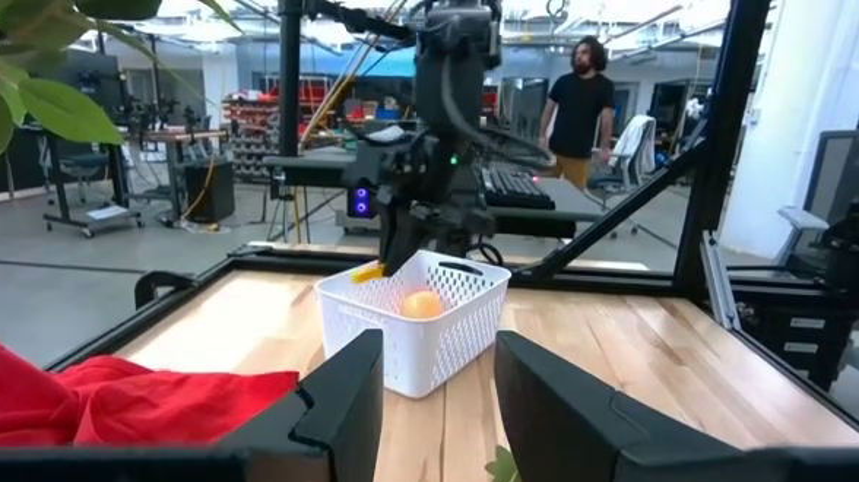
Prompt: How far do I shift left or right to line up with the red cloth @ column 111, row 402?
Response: Left by 8.8 inches.

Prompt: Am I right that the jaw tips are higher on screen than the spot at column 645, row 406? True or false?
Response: True.

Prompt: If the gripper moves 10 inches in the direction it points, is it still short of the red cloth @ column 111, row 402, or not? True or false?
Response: False.

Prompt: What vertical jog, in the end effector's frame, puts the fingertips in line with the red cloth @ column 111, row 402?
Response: Down by 6.2 inches.

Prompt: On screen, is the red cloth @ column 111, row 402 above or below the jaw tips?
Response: Below.

